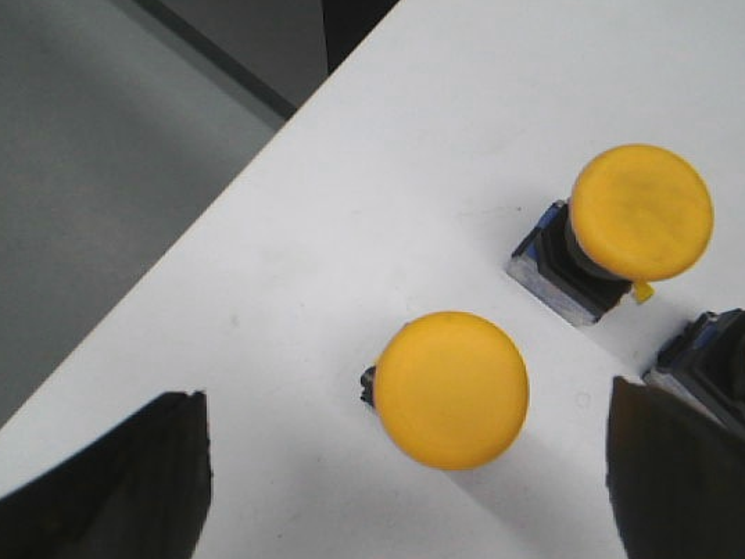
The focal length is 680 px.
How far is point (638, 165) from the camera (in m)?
0.18
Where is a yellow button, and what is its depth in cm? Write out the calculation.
Location: (451, 386)
Edges: (450, 312), (450, 468)
Apparent span = 468 - 312 = 156 px
True span ≈ 3.7 cm
Distance = focal length * true span / apparent span = 680 * 3.7 / 156 = 16.1 cm
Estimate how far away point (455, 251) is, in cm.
25.2
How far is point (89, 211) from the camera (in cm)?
101.7
